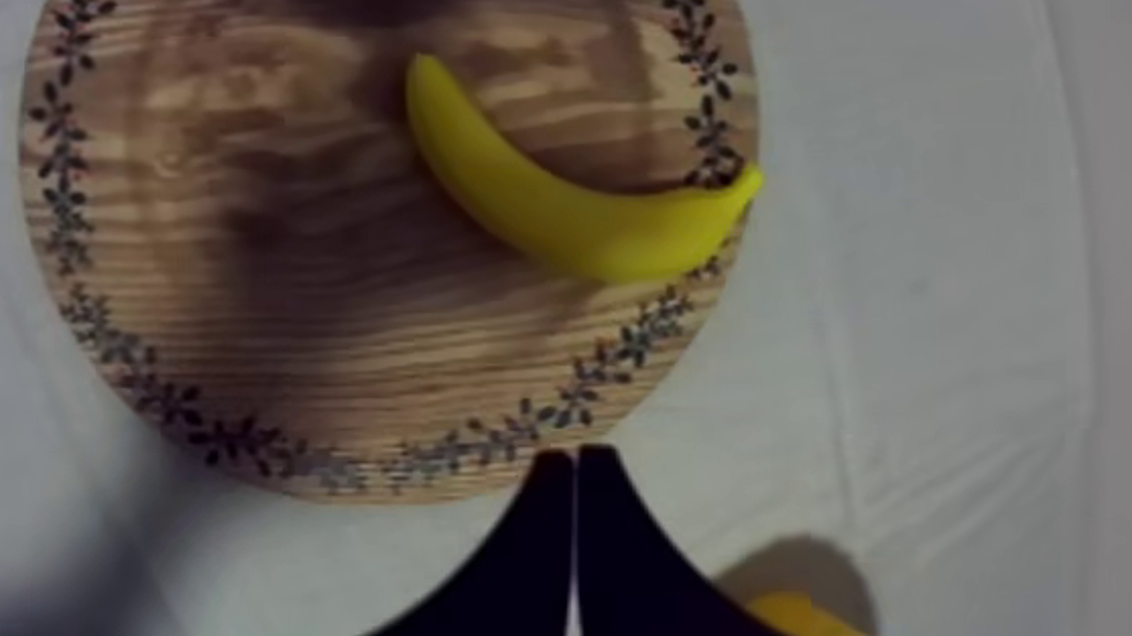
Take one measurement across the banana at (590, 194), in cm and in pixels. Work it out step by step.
Actual span: about 12.5 cm
Endpoints: (413, 138), (727, 238)
Apparent span = sqrt((727 - 413)^2 + (238 - 138)^2) = 330 px
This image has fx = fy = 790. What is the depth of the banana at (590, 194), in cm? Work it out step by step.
Depth = focal length * actual span / apparent span = 790 * 12.5 / 330 = 29.9 cm
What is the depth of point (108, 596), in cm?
28.7
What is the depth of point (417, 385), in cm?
30.8
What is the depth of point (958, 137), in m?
0.372
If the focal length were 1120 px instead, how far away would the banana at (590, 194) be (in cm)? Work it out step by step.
Depth = focal length * actual span / apparent span = 1120 * 12.5 / 330 = 42.4 cm
